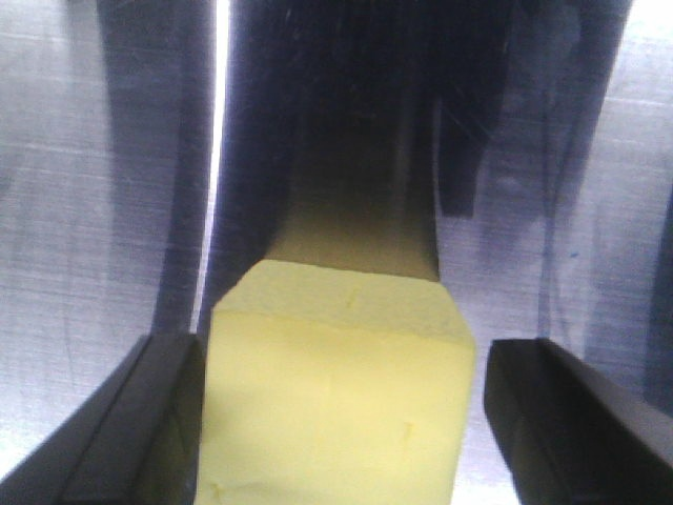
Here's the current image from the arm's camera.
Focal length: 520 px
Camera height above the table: 162 millimetres
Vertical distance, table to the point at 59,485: 103 millimetres
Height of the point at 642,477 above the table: 95 millimetres
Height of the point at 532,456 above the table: 80 millimetres
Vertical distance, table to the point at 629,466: 92 millimetres
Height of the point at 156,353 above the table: 72 millimetres
